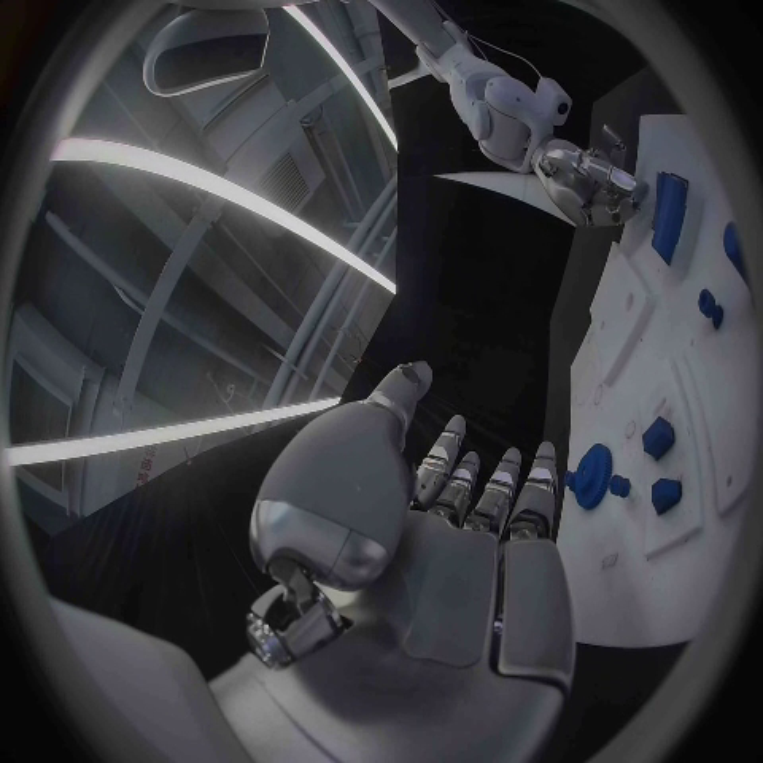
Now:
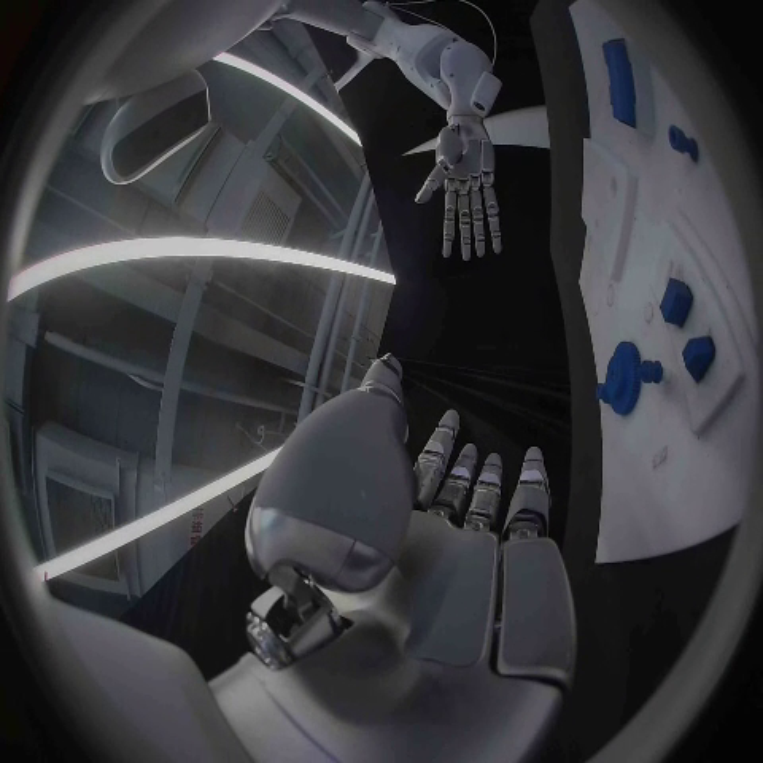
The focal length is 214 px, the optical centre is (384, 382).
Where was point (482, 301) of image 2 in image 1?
[473, 342]
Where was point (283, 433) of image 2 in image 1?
[252, 399]
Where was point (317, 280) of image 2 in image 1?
[320, 261]
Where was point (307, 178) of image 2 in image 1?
[336, 159]
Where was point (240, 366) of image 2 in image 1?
[225, 317]
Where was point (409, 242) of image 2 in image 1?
[418, 260]
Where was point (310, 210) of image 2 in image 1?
[331, 191]
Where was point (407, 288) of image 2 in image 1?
[406, 303]
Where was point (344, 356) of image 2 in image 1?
[328, 345]
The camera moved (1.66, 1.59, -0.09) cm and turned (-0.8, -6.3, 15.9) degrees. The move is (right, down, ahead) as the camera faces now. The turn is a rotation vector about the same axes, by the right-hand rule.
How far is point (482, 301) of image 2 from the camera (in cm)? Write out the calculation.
Same point in image 1: (473, 342)
Lens distortion: too large to triangulate
Estimated depth ≈ 129.5 cm
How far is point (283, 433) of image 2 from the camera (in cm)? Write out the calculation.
Same point in image 1: (252, 399)
Lens distortion: too large to triangulate
Estimated depth ≈ 264.5 cm
